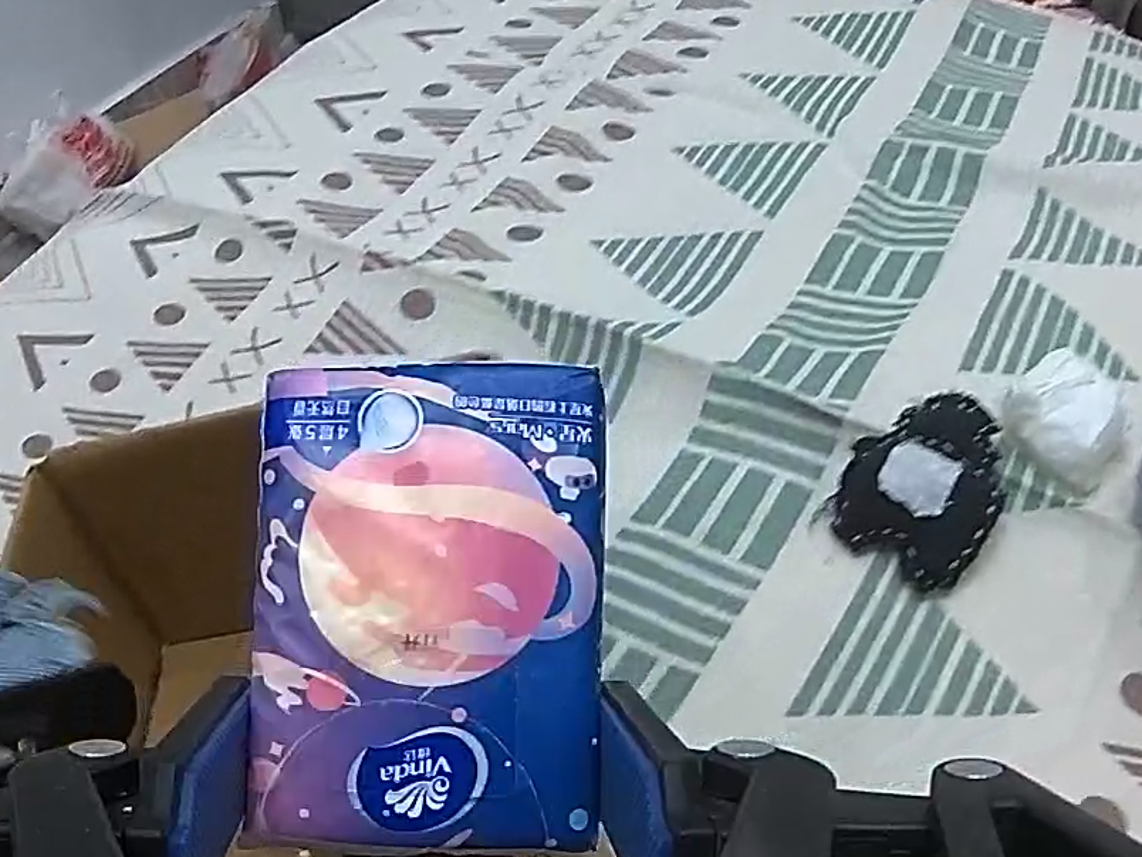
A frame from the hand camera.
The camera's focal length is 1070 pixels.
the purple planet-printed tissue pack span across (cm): 4.4
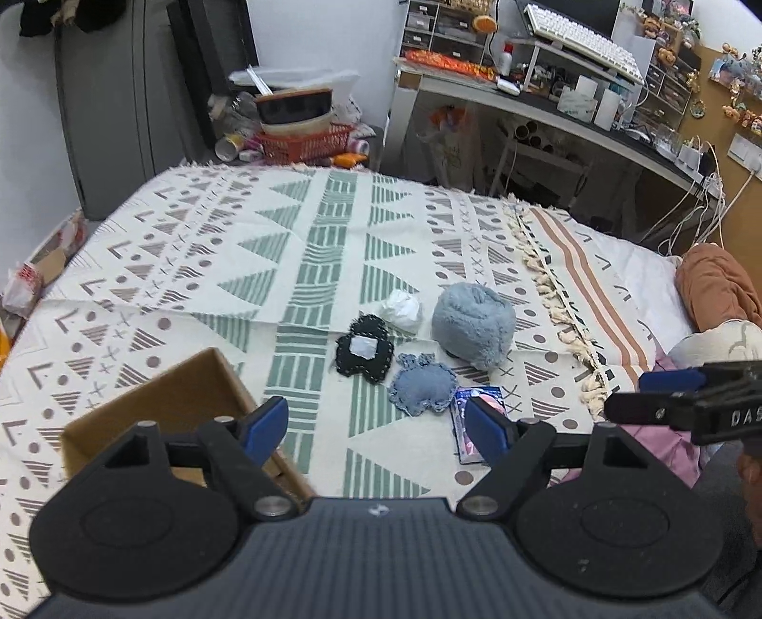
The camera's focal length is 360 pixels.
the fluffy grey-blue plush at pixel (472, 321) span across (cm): 8.4
